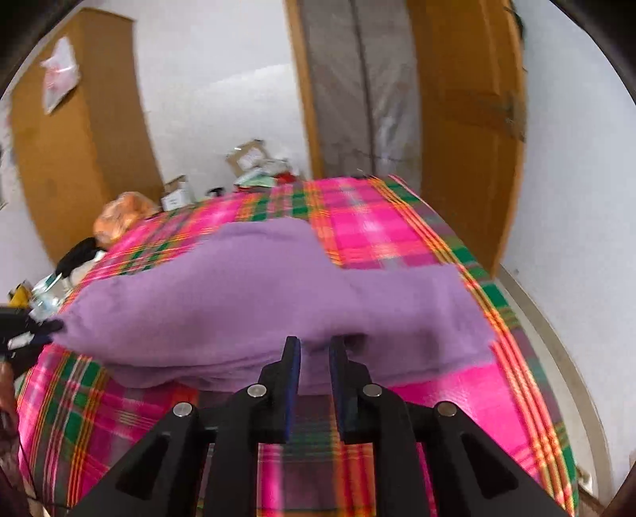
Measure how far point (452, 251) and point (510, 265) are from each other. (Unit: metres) 1.181
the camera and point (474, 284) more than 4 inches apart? yes
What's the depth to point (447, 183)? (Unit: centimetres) 121.0
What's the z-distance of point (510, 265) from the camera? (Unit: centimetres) 103.2
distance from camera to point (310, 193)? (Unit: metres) 0.488
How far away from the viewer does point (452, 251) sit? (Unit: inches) 10.8
